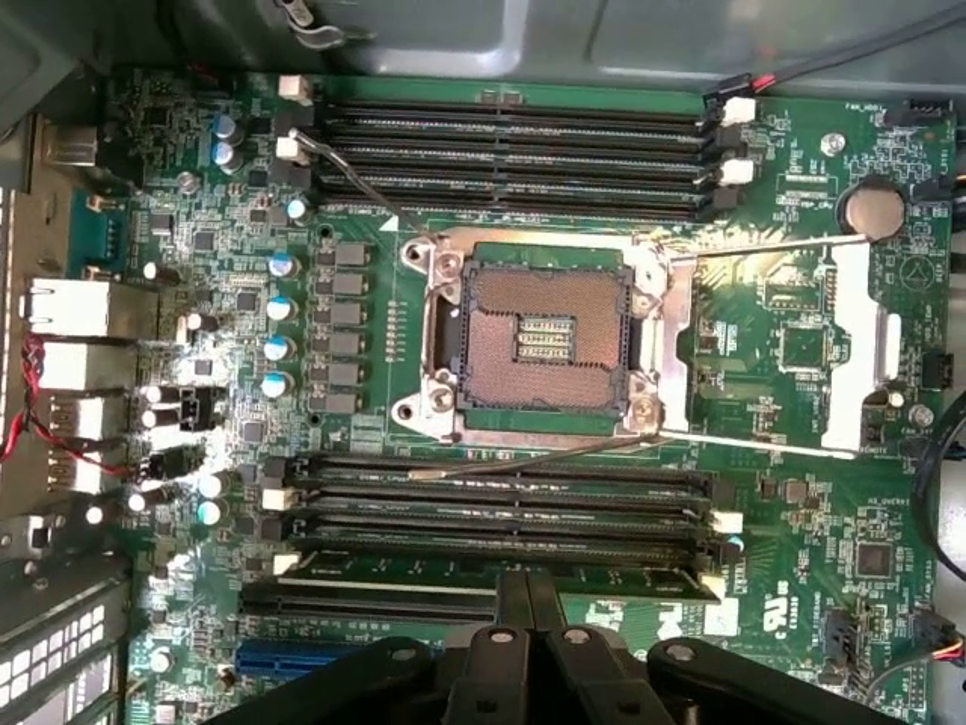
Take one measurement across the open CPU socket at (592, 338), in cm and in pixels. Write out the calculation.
Real size ≈ 14.0 cm
Edges: (423, 334), (899, 347)
Apparent size = √((899 − 423)² + (347 − 334)²) = 476 px
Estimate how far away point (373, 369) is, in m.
0.210
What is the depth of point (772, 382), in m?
0.210
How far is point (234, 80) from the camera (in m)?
0.212
